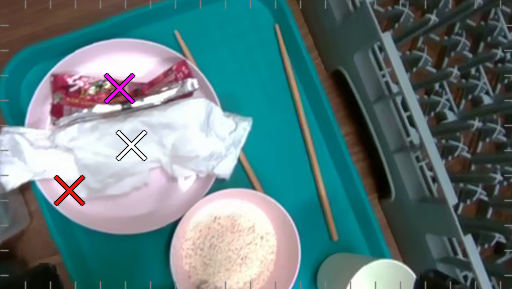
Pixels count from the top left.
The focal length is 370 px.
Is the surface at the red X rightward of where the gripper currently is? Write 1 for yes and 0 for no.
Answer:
0
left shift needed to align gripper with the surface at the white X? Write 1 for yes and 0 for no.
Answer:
1
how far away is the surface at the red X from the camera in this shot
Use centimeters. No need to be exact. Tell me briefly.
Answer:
Maybe 34 cm.
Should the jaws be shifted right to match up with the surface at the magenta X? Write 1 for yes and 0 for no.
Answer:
0
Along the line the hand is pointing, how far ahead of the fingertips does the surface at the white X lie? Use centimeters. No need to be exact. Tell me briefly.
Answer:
Still 23 cm.
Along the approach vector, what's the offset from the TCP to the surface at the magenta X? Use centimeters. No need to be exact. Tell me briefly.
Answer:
28 cm along the approach axis.
